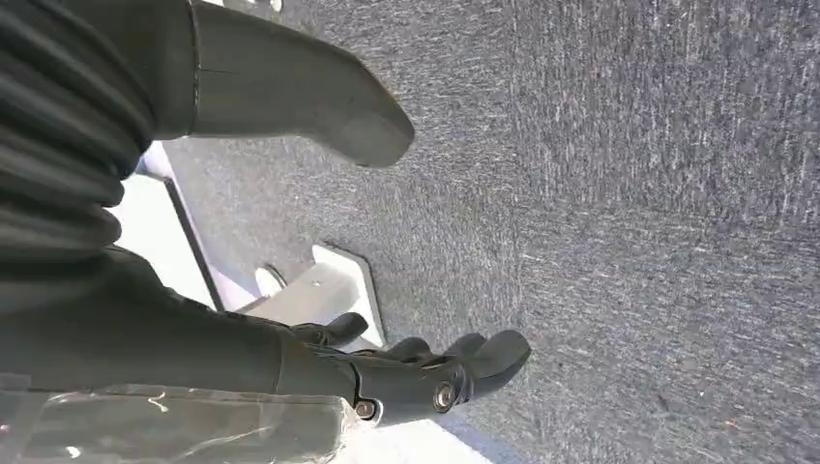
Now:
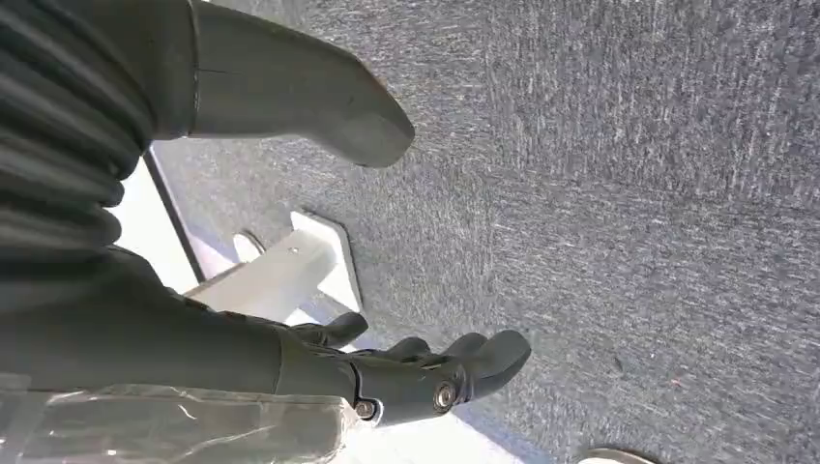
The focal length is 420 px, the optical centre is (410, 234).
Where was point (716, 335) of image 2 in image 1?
[774, 373]
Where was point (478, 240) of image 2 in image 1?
[505, 271]
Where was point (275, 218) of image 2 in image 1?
[296, 252]
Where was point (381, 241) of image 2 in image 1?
[405, 273]
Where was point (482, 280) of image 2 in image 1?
[510, 313]
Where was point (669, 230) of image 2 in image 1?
[714, 259]
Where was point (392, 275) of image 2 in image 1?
[416, 308]
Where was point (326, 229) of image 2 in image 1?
[348, 262]
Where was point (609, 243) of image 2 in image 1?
[648, 273]
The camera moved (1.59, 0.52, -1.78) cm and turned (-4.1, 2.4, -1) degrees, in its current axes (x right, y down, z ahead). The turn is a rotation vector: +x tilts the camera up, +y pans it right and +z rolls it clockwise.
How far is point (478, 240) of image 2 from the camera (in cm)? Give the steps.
In image 1: (505, 271)
Lens distortion: small
With the camera's turn undone = (505, 271) rotated by (4.1, -2.4, 1) degrees = (486, 242)
Shift in x = 486 - 478 = 8 px, too small to triangulate
Estimated depth ≈ 91.2 cm
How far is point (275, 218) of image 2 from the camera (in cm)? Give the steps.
In image 1: (296, 252)
Lens distortion: small
With the camera's turn undone = (296, 252) rotated by (4.1, -2.4, 1) degrees = (277, 220)
Shift in x = 277 - 275 = 2 px, too small to triangulate
Estimated depth ≈ 165.4 cm
